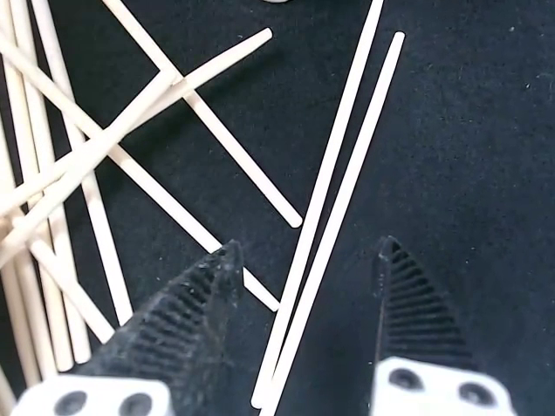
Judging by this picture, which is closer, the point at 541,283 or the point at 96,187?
the point at 96,187

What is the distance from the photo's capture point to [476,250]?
187 millimetres

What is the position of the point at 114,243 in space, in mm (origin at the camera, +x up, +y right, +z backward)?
(-14, -65, -158)

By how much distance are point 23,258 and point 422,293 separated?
14.0cm

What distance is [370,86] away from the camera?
180mm

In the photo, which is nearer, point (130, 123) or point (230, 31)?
point (130, 123)

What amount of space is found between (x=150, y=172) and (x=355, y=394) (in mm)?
129

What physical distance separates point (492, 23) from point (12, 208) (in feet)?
0.741

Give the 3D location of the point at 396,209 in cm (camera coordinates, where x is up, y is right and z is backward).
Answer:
(-0.1, 5.4, -18.0)

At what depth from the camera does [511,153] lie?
192 mm

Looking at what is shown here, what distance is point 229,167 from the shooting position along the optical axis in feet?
0.549

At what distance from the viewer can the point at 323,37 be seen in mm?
177

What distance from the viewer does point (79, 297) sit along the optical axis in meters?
0.152

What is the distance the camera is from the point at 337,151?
0.573 feet

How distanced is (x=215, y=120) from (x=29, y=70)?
0.072m

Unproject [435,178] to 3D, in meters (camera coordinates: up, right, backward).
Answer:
(0.014, 0.073, -0.184)

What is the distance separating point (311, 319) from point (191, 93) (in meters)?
0.108

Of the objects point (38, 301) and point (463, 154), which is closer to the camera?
point (38, 301)

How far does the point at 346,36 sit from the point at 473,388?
151 millimetres

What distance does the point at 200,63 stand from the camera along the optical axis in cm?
16.7

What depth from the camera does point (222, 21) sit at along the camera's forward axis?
0.169 m
